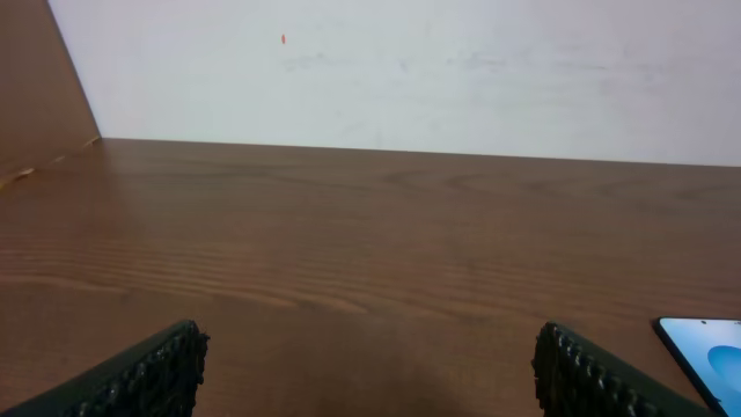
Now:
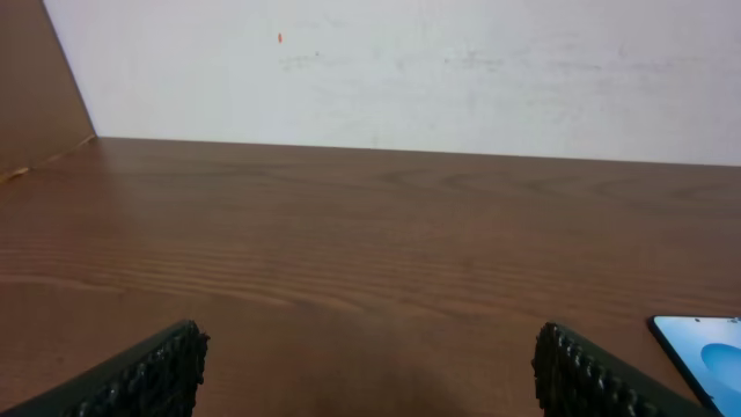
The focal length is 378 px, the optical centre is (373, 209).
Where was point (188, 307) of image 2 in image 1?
[191, 308]
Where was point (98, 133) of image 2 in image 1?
[103, 135]
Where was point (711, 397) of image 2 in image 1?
[718, 400]
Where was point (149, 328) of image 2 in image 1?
[153, 328]
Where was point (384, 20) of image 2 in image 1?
[388, 21]
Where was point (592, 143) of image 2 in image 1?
[596, 143]
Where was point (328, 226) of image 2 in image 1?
[331, 227]
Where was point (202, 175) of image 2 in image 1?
[205, 176]
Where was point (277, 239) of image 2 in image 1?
[280, 239]
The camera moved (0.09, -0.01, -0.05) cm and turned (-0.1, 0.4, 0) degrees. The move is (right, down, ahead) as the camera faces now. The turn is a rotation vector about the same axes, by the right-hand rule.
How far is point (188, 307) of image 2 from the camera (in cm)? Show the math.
Match in image 1: (191, 308)
Lens distortion: small
Corrected for the turn = (191, 308) rotated by (0.1, -0.4, 0) degrees = (188, 308)
Shift in y = 308 - 307 = 1 px, too small to triangulate
Depth by eye ≈ 32.2 cm
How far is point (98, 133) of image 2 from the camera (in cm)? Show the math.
Match in image 1: (103, 135)
Lens distortion: small
Corrected for the turn = (103, 135) rotated by (0.1, -0.4, 0) degrees = (99, 134)
Shift in x = 99 - 98 = 1 px, too small to triangulate
Depth by eye ≈ 66.0 cm
